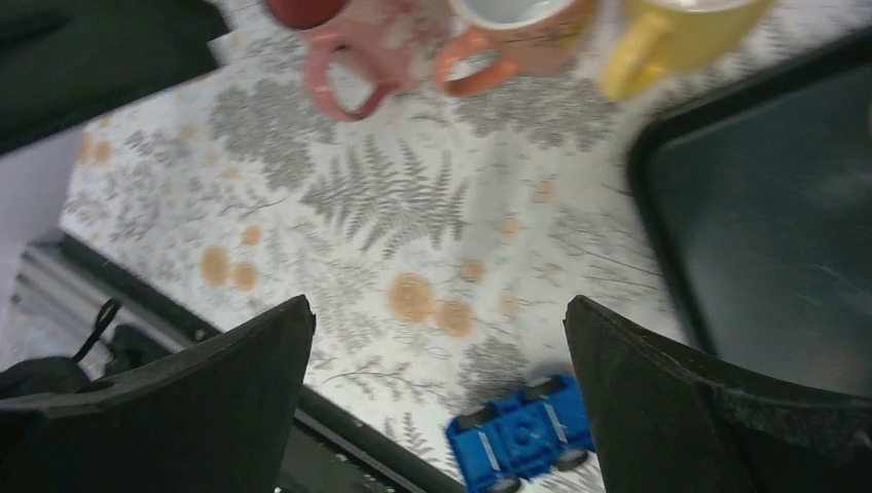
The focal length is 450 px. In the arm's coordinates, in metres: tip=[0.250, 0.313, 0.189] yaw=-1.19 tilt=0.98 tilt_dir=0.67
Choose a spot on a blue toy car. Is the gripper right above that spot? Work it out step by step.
Blue toy car: at (521, 435)
Where the gripper would land: (540, 286)
Error right in the image: about -0.008 m
Error up in the image: about -0.099 m
Image right, in the arm's axes = (cos(yaw), sin(yaw)) = (cos(-1.19), sin(-1.19)) = (0.372, -0.928)
Image up, in the arm's axes = (-sin(yaw), cos(yaw)) = (0.928, 0.372)
Move = error right * image right + error up * image up = -0.008 * (0.372, -0.928) + (-0.099) * (0.928, 0.372) = (-0.095, -0.029) m
Goal = tip + move = (0.250, 0.313) + (-0.095, -0.029) = (0.155, 0.284) m
Length of the move = sqrt((-0.095)^2 + (-0.029)^2) = 0.099 m
Lined up (within 0.02 m)? 0.099 >= 0.02, so no
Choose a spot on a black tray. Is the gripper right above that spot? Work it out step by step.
Black tray: at (749, 168)
Where the gripper would land: (540, 286)
Error right in the image: about 0.129 m
Error up in the image: about 0.073 m
Image right, in the arm's axes = (cos(yaw), sin(yaw)) = (cos(-1.19), sin(-1.19)) = (0.372, -0.928)
Image up, in the arm's axes = (-sin(yaw), cos(yaw)) = (0.928, 0.372)
Move = error right * image right + error up * image up = 0.129 * (0.372, -0.928) + 0.073 * (0.928, 0.372) = (0.116, -0.093) m
Goal = tip + move = (0.250, 0.313) + (0.116, -0.093) = (0.366, 0.220) m
Length of the move = sqrt(0.116^2 + (-0.093)^2) = 0.149 m
Lined up (within 0.02 m)? 0.149 >= 0.02, so no
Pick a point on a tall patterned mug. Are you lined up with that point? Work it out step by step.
Tall patterned mug: at (531, 30)
Where the gripper would land: (540, 286)
Error right in the image: about 0.016 m (measured parallel to the ground, though from here the point appears left of the landing spot)
Error up in the image: about 0.134 m
Image right, in the arm's axes = (cos(yaw), sin(yaw)) = (cos(-1.19), sin(-1.19)) = (0.372, -0.928)
Image up, in the arm's axes = (-sin(yaw), cos(yaw)) = (0.928, 0.372)
Move = error right * image right + error up * image up = 0.016 * (0.372, -0.928) + 0.134 * (0.928, 0.372) = (0.130, 0.035) m
Goal = tip + move = (0.250, 0.313) + (0.130, 0.035) = (0.380, 0.348) m
Length of the move = sqrt(0.130^2 + 0.035^2) = 0.135 m
Lined up (within 0.02 m)? 0.135 >= 0.02, so no
